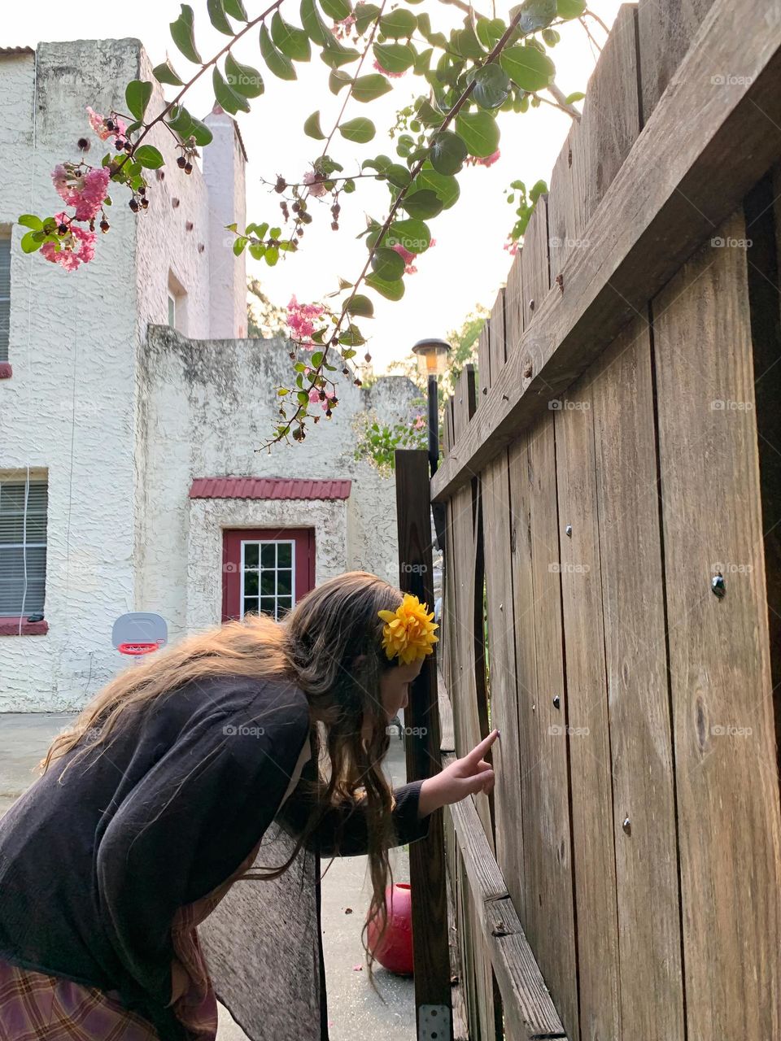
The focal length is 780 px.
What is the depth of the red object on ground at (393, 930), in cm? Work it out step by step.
Opposite edges: (395, 883), (399, 976)
Physical size ≈ 39.1 cm
Size in pixels = √((399 − 395)² + (976 − 883)²) = 93 px
Depth = focal length × physical size / size in pixels = 780 × 39.1 / 93 = 327.9 cm
